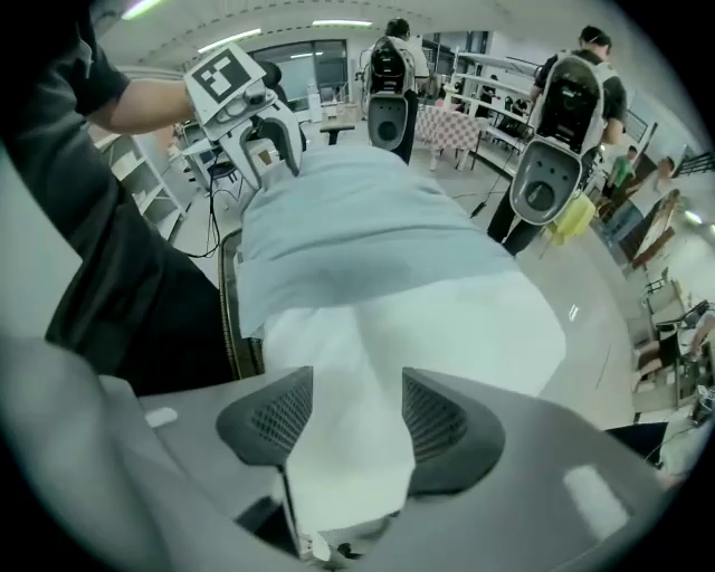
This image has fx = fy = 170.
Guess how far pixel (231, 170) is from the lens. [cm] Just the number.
123.8
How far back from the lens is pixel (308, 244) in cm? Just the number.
18.8
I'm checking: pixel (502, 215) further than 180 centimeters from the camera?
Nope.
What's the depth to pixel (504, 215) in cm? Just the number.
93.4
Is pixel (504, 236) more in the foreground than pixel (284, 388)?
Nope.
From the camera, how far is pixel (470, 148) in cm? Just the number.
156.0
